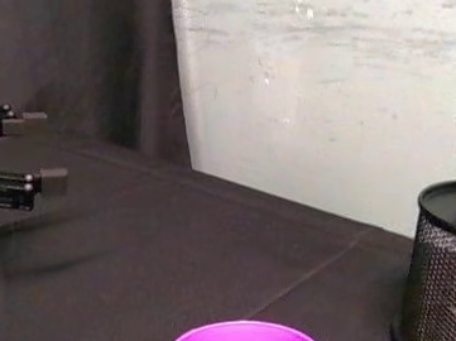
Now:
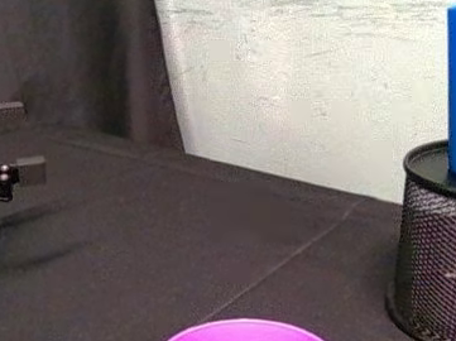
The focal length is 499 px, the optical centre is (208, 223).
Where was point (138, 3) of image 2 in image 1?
[156, 19]
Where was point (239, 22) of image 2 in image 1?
[254, 44]
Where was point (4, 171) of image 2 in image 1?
[28, 180]
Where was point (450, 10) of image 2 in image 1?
out of view
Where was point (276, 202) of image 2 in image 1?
[284, 226]
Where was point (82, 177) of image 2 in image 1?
[94, 187]
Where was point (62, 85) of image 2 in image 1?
[76, 94]
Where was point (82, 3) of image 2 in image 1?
[102, 15]
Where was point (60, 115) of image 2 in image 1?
[72, 123]
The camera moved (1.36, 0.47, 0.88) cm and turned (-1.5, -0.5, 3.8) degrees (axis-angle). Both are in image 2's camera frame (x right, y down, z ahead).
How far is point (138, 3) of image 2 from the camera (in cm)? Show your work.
Match in image 1: (156, 19)
Lens distortion: small
Without the rotation = (156, 19) rotated by (1.5, 0.5, -3.8) degrees = (146, 8)
Parallax in x = 146 - 138 = 8 px, too small to triangulate
Depth ≈ 90.1 cm
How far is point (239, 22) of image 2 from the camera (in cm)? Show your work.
Match in image 1: (254, 44)
Lens distortion: small
Without the rotation = (254, 44) rotated by (1.5, 0.5, -3.8) degrees = (246, 26)
Parallax in x = 246 - 239 = 7 px, too small to triangulate
Depth ≈ 85.5 cm
